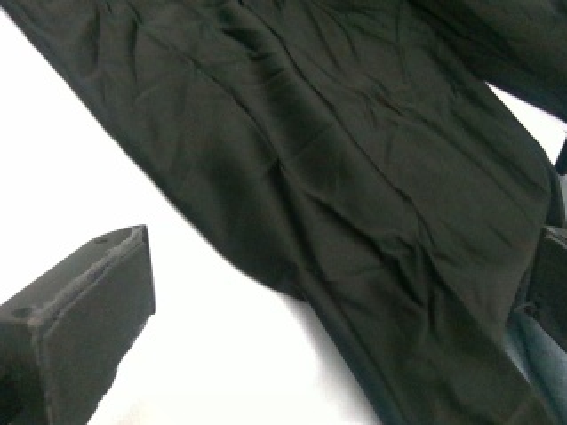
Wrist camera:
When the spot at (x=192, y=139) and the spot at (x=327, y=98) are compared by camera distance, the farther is the spot at (x=327, y=98).
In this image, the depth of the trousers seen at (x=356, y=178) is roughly 15.5 cm.
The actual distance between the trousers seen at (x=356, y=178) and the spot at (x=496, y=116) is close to 11.1 cm.
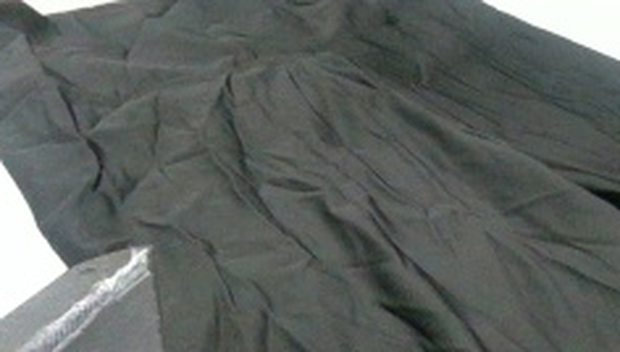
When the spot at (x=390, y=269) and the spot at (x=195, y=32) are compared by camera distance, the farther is the spot at (x=195, y=32).
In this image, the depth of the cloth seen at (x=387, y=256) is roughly 21.7 cm.
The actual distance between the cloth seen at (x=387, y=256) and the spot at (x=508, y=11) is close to 31.8 cm.
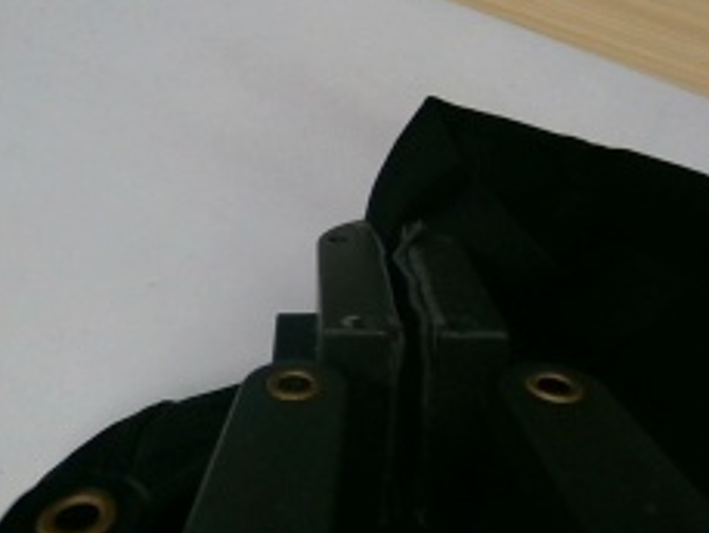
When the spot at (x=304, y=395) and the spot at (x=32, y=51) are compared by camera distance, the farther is the spot at (x=32, y=51).
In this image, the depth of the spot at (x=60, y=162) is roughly 19.6 cm.
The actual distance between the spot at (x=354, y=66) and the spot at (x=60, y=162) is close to 9.4 cm.
